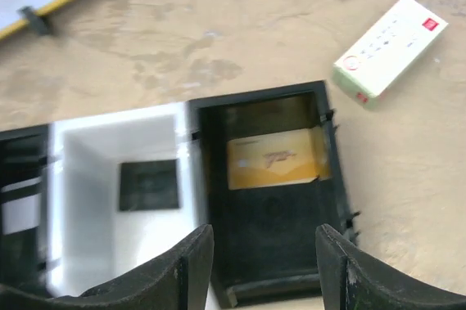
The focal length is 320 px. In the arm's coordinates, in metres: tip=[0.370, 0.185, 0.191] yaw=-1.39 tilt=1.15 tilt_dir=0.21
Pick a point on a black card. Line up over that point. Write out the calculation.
Black card: at (148, 185)
Spot straight below the gripper: (280, 258)
Error right in the image ≈ -0.137 m
Error up in the image ≈ 0.077 m
Image right, in the arm's axes = (cos(yaw), sin(yaw)) = (cos(-1.39), sin(-1.39)) = (0.180, -0.984)
Image up, in the arm's axes = (-sin(yaw), cos(yaw)) = (0.984, 0.180)
Move = error right * image right + error up * image up = -0.137 * (0.180, -0.984) + 0.077 * (0.984, 0.180) = (0.051, 0.149) m
Target = tip + move = (0.370, 0.185) + (0.051, 0.149) = (0.421, 0.334) m
Length of the move = sqrt(0.051^2 + 0.149^2) = 0.157 m
Lined up already (within 0.02 m)? 0.157 >= 0.02, so no
